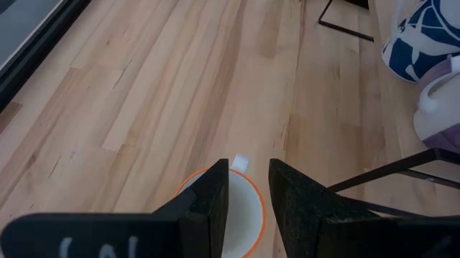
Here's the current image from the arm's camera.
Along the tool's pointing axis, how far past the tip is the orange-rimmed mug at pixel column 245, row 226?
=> Something like 2.9 inches.
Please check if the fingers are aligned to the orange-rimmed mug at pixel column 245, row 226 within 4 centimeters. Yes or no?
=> No
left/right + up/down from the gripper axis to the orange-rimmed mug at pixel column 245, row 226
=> Move 0.1 inches to the right and 3.9 inches down.
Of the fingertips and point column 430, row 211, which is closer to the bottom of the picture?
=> Point column 430, row 211 is nearer the bottom of the picture than the fingertips.
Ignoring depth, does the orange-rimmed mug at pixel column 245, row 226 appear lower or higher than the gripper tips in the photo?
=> In the photo, the orange-rimmed mug at pixel column 245, row 226 appears lower than the gripper tips.
